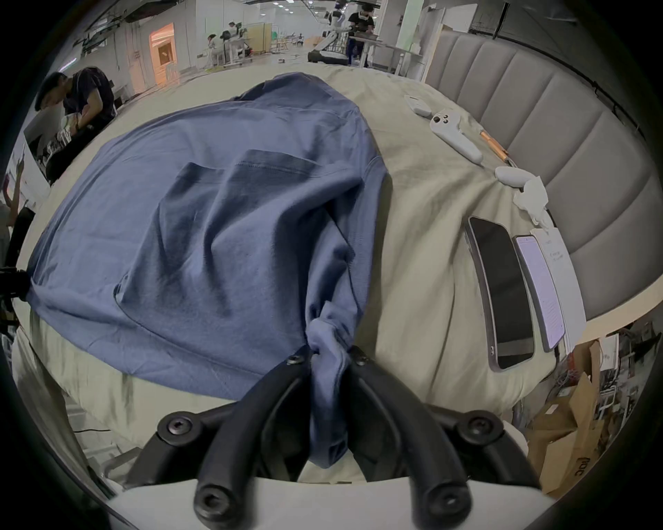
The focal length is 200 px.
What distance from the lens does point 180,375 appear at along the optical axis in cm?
9.0

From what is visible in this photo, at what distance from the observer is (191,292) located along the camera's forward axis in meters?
0.112

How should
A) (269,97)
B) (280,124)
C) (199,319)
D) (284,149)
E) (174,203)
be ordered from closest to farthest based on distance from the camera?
(199,319)
(174,203)
(284,149)
(280,124)
(269,97)

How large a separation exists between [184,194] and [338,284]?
0.164 m

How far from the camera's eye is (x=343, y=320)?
10.8cm

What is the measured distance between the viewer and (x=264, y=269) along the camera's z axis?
115mm

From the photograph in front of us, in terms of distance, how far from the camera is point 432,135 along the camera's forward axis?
0.273m

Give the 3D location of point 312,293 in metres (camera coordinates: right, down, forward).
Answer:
(-0.012, 0.017, 0.119)

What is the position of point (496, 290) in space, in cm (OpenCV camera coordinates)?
(15.1, 2.3, 13.8)

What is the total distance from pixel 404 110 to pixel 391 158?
23.7 cm

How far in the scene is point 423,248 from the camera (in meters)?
0.154

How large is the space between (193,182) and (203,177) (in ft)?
0.036

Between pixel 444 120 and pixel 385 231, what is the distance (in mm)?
310

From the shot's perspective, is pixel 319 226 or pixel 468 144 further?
pixel 468 144

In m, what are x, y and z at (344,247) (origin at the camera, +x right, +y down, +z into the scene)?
(0.008, -0.012, 0.132)

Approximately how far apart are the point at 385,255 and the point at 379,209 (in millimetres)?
47

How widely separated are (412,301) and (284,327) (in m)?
0.090

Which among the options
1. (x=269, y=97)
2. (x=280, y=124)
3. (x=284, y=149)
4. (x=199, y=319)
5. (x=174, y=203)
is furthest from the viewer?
(x=269, y=97)

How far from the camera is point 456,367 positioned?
0.116 meters

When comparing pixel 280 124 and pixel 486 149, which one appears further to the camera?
pixel 486 149

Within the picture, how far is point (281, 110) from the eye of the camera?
0.770ft

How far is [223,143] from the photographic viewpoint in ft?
0.621

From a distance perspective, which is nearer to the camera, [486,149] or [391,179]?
[391,179]
